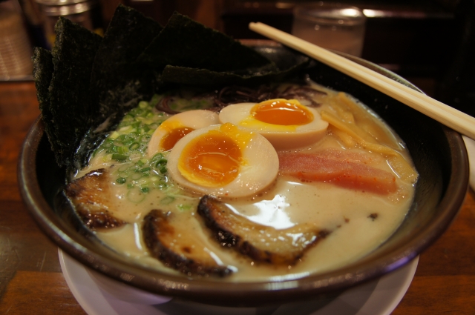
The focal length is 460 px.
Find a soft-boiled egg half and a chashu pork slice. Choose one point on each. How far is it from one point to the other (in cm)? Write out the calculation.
Soft-boiled egg half: at (223, 161), depth: about 22.5 cm
Chashu pork slice: at (258, 234), depth: about 19.2 cm
Difference in the image plane: about 3.4 cm
Depth difference = 22.5 - 19.2 = 3.3 cm
Distance = sqrt(difference in the image plane^2 + depth difference^2) = sqrt(3.4^2 + 3.3^2) = 4.7 cm
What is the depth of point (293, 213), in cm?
20.8
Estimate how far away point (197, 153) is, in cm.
22.8
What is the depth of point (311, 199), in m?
0.22
